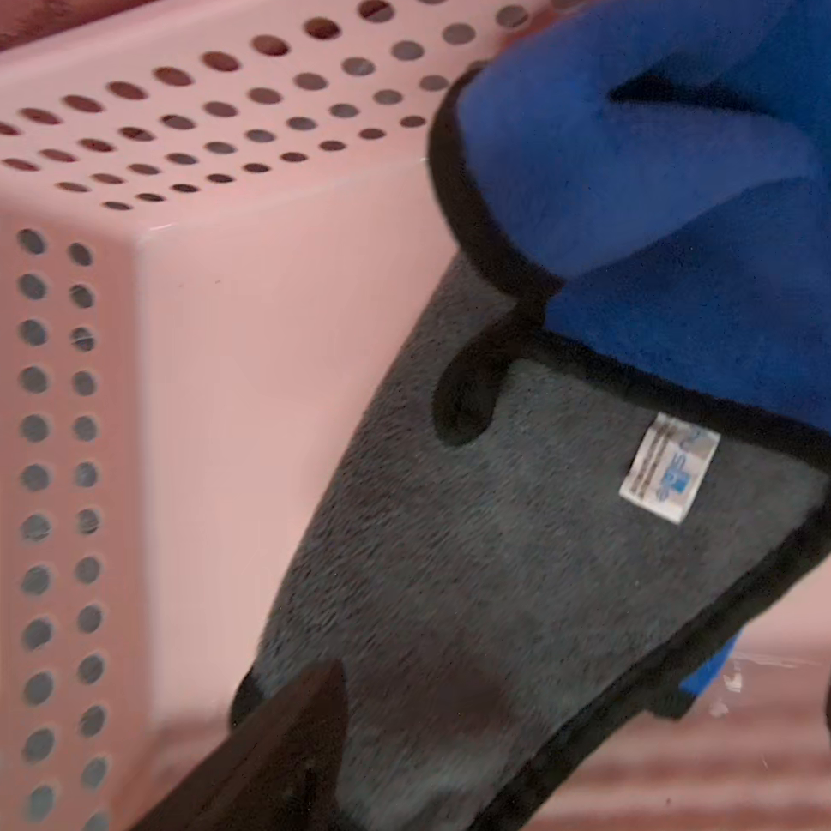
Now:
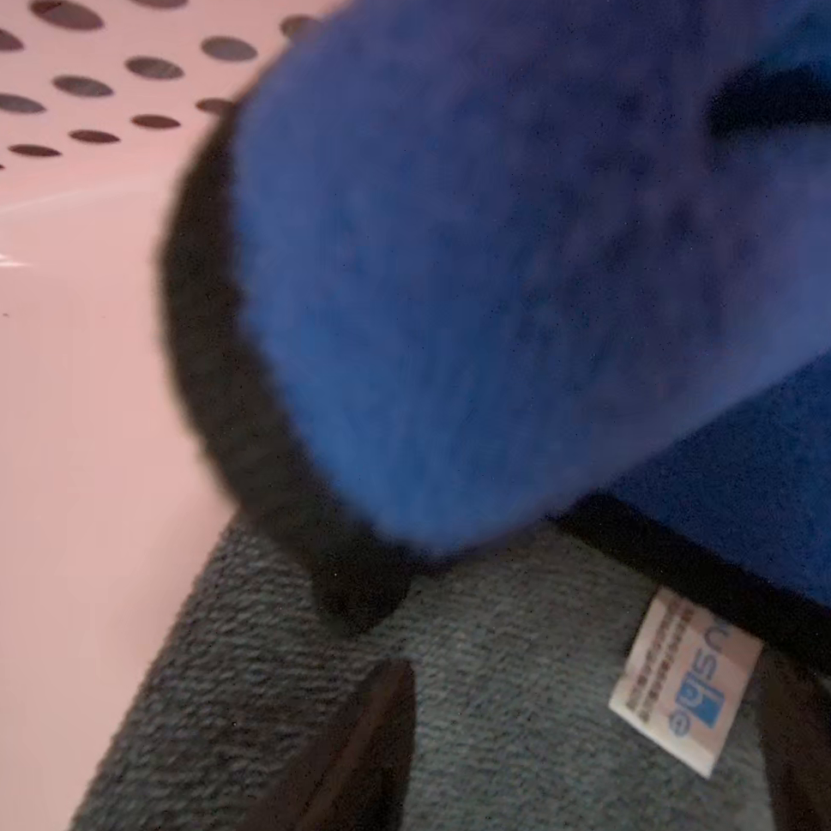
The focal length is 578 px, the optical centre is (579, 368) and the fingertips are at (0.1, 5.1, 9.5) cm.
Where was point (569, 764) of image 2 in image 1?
[595, 542]
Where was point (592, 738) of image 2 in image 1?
[610, 524]
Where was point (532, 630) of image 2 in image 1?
[571, 456]
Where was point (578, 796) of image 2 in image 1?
[602, 561]
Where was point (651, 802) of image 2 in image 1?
[649, 555]
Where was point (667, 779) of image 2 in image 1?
[659, 539]
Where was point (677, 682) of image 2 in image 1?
[662, 472]
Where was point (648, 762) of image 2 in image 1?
[647, 532]
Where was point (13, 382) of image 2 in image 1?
[219, 326]
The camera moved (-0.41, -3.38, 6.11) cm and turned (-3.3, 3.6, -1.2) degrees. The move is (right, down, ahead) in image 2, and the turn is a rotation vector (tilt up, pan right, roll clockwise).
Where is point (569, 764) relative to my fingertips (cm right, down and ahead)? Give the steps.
In image 1: (595, 542)
Lens distortion: small
Corrected for the turn = (595, 542) rotated by (3.3, -3.6, 1.2) degrees = (555, 506)
Disparity in y = 506 − 764 = -258 px
Pixels from centre = 506 − 368 = 138 px
Depth = (focal length × move down − pixels from centre × move ahead) / disparity = (578 × (-3.38) − 138 × 6.11) / (-258) = (-1953.64 − 843.18) / (-258) = -2796.82 / (-258) = 10.8 cm
Right of the camera ≈ -0.2 cm
Down from the camera ≈ 6.9 cm
Offset = (right, down, depth) − fingertips = (-0.2, 6.9, 10.8) − (0.1, 5.1, 9.5) = (-0.3, 1.8, 1.3) cm
Would closing now pinch that exact spot? no
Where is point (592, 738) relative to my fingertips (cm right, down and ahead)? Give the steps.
In image 1: (610, 524)
Lens distortion: small
Corrected for the turn = (610, 524) rotated by (3.3, -3.6, 1.2) degrees = (571, 489)
Disparity in y = 489 − 738 = -249 px
Pixels from centre = 489 − 368 = 121 px
Depth = (focal length × move down − pixels from centre × move ahead) / disparity = (578 × (-3.38) − 121 × 6.11) / (-249) = (-1953.64 − 739.31) / (-249) = -2692.95 / (-249) = 10.8 cm
Right of the camera ≈ 0.2 cm
Down from the camera ≈ 6.5 cm
Offset = (right, down, depth) − fingertips = (0.2, 6.5, 10.8) − (0.1, 5.1, 9.5) = (0.1, 1.4, 1.3) cm
Would closing now pinch that exact spot? no
